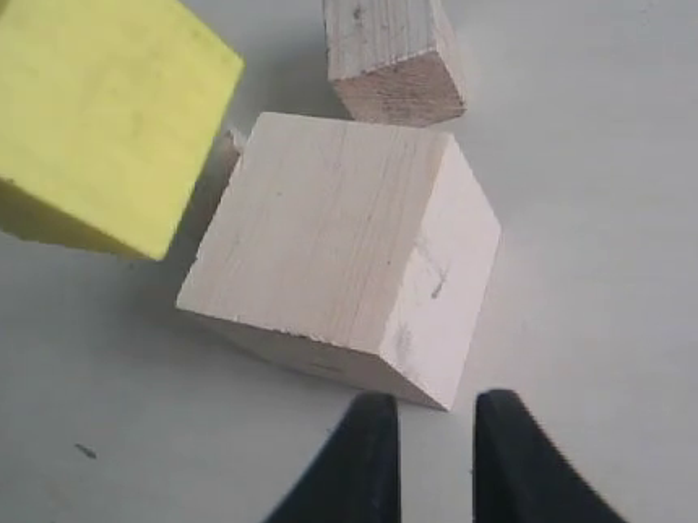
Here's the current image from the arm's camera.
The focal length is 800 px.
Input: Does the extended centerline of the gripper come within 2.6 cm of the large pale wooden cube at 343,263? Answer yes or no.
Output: no
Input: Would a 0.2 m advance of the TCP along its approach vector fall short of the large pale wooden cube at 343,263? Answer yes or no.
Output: no
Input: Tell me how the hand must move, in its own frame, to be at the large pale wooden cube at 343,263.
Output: You'd move 27 mm to the left, 29 mm down and 142 mm forward.
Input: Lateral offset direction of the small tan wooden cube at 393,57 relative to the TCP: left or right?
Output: The small tan wooden cube at 393,57? left.
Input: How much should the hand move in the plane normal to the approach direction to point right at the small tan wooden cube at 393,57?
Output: Aligning the claw with the small tan wooden cube at 393,57 in gripper coordinates takes 12 mm to the left and 24 mm up.
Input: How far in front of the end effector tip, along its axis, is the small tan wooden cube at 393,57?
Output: Estimated 236 mm.
